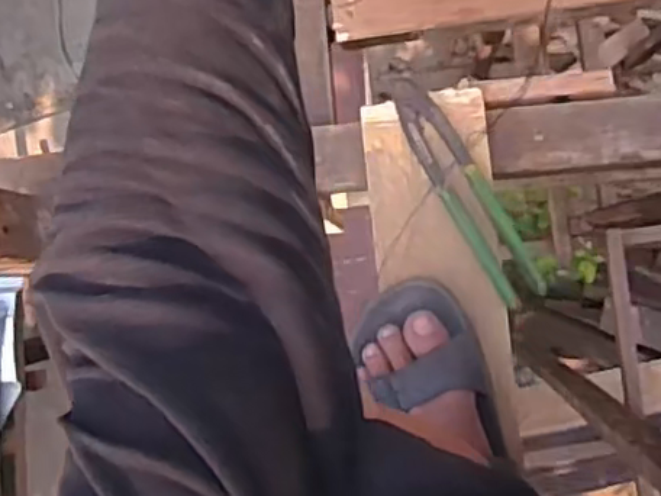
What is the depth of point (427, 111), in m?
0.694
